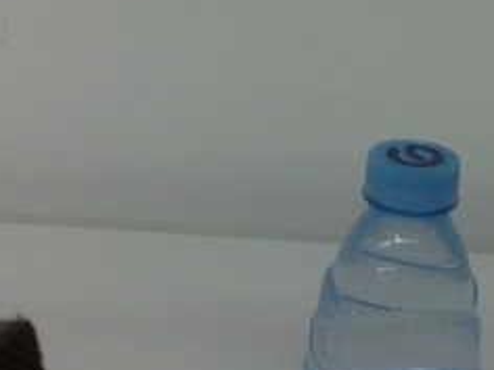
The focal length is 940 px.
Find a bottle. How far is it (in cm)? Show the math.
Pixel: (392, 348)
Edge pixels: (311, 326), (479, 336)
Size in pixels = sqrt((479 - 311)^2 + (336 - 326)^2) = 168 px
Physical size: about 6.3 cm
Distance = focal length * physical size / size in pixels = 940 * 6.3 / 168 = 35.2 cm
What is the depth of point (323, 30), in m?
0.621
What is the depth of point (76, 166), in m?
0.653
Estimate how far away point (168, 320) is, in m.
0.523
